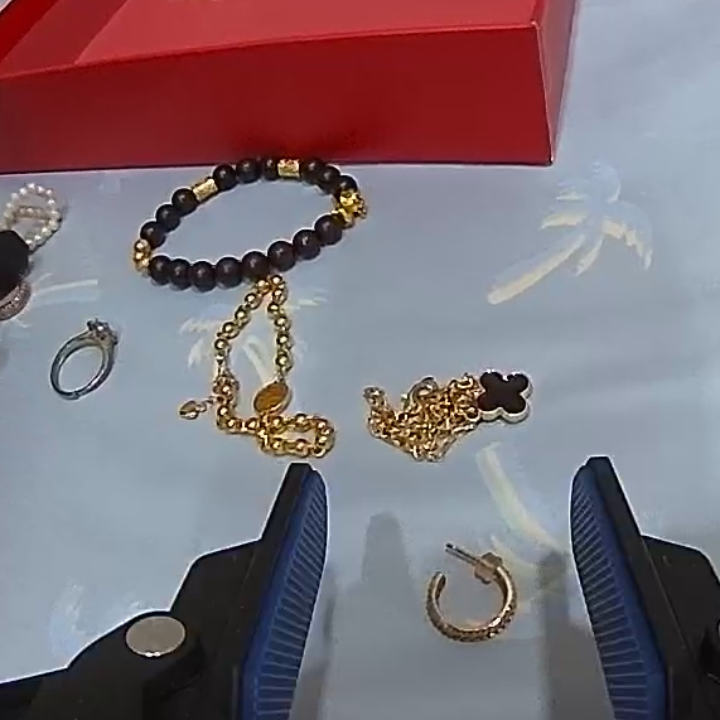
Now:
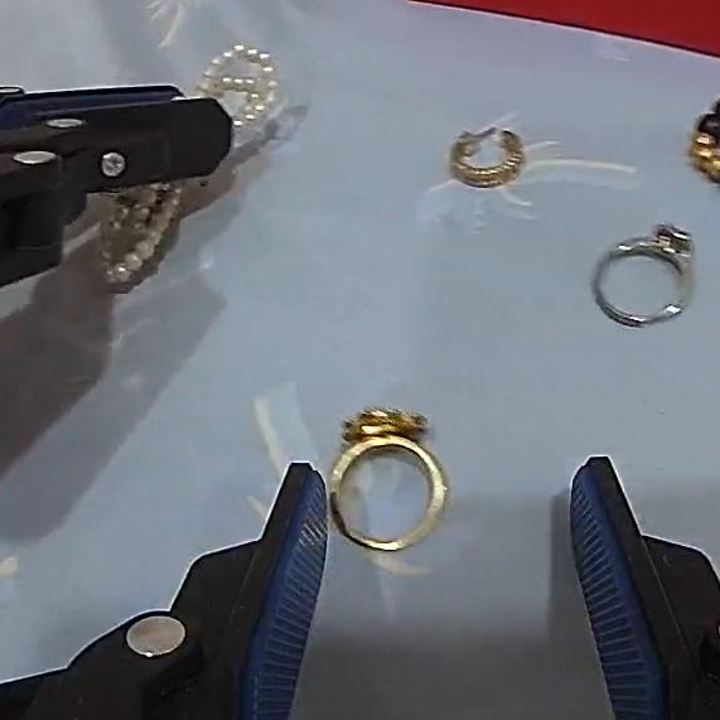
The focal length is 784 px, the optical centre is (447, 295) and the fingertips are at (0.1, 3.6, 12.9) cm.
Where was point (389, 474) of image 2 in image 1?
out of view
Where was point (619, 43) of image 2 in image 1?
[123, 175]
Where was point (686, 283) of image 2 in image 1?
[108, 359]
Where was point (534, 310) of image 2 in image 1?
[16, 402]
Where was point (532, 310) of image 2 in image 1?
[16, 401]
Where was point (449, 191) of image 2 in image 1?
out of view
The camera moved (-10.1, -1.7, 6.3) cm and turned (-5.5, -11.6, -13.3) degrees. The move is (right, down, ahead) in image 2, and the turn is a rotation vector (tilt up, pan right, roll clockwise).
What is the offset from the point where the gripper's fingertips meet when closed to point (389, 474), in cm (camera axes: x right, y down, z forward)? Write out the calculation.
In image 1: out of view, so can't triangulate
Depth by eye ≈ 13.9 cm
Right of the camera = (x - centre x) * depth / focal length = (389 - 447) * 13.9 / 784 = -1.0 cm
Down from the camera = (y - centre y) * depth / focal length = (474 - 295) * 13.9 / 784 = 3.2 cm
From the fingertips = (right, down, depth) - fingertips = (-1.0, 3.2, 13.9) - (0.1, 3.6, 12.9) = (-1.1, -0.4, 1.0) cm
Would the fingertips close on that exact spot? maybe
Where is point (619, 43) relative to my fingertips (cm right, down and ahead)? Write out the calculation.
In image 1: (123, 175)
Lens distortion: too large to triangulate
Depth by eye ≈ 21.7 cm
Right of the camera ≈ 5.1 cm
Down from the camera ≈ -7.4 cm
From the fingertips = (right, down, depth) - fingertips = (5.1, -7.4, 21.7) - (0.1, 3.6, 12.9) = (5.0, -11.0, 8.8) cm
Would the fingertips close on that exact spot? no
